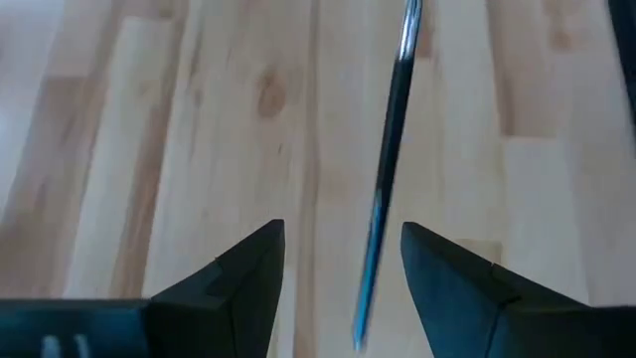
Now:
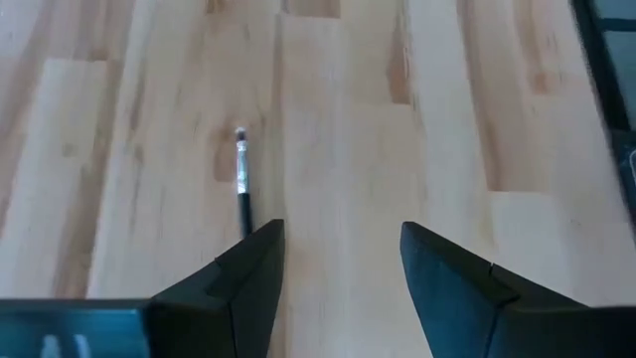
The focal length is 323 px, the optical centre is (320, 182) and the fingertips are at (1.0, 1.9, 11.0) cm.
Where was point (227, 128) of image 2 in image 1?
[270, 75]
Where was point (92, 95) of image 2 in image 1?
[160, 47]
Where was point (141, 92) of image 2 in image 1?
[200, 45]
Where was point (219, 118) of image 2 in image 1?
[263, 67]
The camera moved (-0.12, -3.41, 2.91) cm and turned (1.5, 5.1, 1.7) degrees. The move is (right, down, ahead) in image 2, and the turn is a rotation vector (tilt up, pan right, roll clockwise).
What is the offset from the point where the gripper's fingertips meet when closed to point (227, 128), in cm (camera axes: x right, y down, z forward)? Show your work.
In image 1: (270, 75)
Lens distortion: small
Without the rotation = (270, 75) rotated by (-1.5, -5.1, -1.7) degrees = (238, 84)
Disparity in y = 84 - 128 = -44 px
Pixels from centre = 84 - 182 = -98 px
Depth = (focal length * move down - pixels from centre * move ahead) / disparity = (323 * (-3.41) - (-98) * 2.91) / (-44) = (-1101.43 - (-285.18)) / (-44) = -816.25 / (-44) = 18.6 cm
Right of the camera = (x - centre x) * depth / focal length = (227 - 320) * 18.6 / 323 = -5.4 cm
Down from the camera = (y - centre y) * depth / focal length = (128 - 182) * 18.6 / 323 = -3.1 cm
Offset = (right, down, depth) - fingertips = (-5.4, -3.1, 18.6) - (1.0, 1.9, 11.0) = (-6.4, -5.0, 7.6) cm
Would the fingertips close on that exact spot? no
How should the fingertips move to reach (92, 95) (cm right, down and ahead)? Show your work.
In image 1: (160, 47)
Lens distortion: small
Without the rotation = (160, 47) rotated by (-1.5, -5.1, -1.7) degrees = (120, 56)
Disparity in y = 56 - 95 = -39 px
Pixels from centre = 56 - 182 = -126 px
Depth = (focal length * move down - pixels from centre * move ahead) / disparity = (323 * (-3.41) - (-126) * 2.91) / (-39) = (-1101.43 - (-366.66)) / (-39) = -734.77 / (-39) = 18.8 cm
Right of the camera = (x - centre x) * depth / focal length = (92 - 320) * 18.8 / 323 = -13.3 cm
Down from the camera = (y - centre y) * depth / focal length = (95 - 182) * 18.8 / 323 = -5.1 cm
Offset = (right, down, depth) - fingertips = (-13.3, -5.1, 18.8) - (1.0, 1.9, 11.0) = (-14.3, -7.0, 7.8) cm
Would the fingertips close on that exact spot? no
